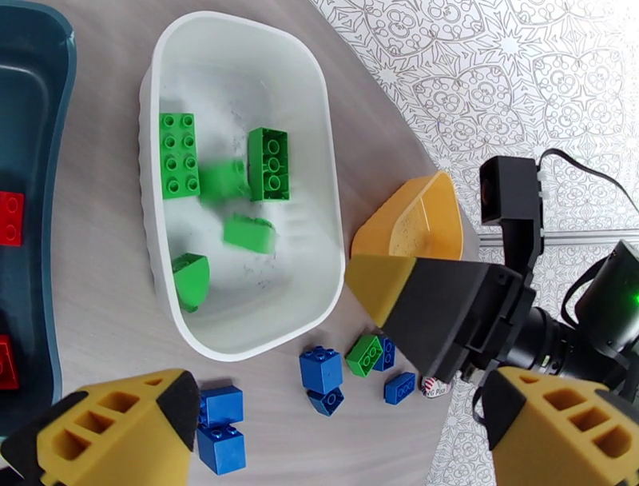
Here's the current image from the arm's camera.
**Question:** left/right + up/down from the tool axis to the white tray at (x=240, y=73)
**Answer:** Left: 0.083 meters, up: 0.091 meters

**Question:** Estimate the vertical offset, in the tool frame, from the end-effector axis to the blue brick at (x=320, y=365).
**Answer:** Down: 0.182 meters

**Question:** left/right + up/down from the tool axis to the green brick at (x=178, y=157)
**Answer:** Left: 0.113 meters, up: 0.032 meters

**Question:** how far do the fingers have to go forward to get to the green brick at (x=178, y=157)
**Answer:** ~0.169 meters

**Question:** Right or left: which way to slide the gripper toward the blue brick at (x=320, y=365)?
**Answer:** Left

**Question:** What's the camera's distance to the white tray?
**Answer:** ~0.275 meters

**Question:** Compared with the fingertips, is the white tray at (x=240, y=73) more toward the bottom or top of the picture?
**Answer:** Top

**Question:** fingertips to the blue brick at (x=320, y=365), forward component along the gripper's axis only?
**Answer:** ~0.171 meters

